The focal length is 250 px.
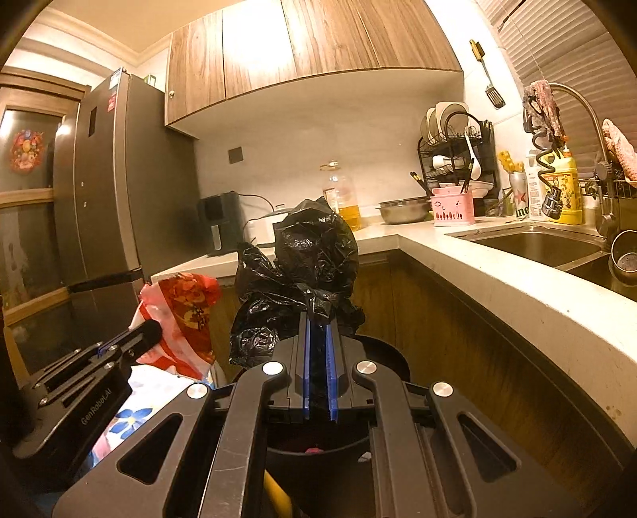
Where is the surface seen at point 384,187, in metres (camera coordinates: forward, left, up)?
(1.290, -0.376, 0.405)

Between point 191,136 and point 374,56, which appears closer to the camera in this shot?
point 374,56

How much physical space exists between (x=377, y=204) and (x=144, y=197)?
118.2cm

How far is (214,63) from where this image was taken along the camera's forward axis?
0.87 m

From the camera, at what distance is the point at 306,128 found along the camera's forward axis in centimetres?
125.6

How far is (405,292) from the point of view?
791mm

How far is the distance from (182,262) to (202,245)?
0.24 meters

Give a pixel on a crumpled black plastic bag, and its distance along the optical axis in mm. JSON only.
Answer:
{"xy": [303, 263], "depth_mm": 130}

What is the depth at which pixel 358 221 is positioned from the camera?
1132 millimetres

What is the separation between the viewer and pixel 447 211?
76.0 centimetres

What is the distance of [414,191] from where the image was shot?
1282 mm

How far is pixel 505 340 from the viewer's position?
0.25 metres

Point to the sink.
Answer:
(538, 247)

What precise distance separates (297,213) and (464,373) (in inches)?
17.80

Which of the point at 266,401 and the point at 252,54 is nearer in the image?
the point at 266,401

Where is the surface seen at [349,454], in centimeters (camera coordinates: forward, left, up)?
(16.3, -2.8, -16.7)

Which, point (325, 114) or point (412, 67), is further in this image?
point (325, 114)

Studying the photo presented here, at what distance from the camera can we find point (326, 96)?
1.10m

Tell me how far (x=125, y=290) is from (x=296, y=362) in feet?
3.39
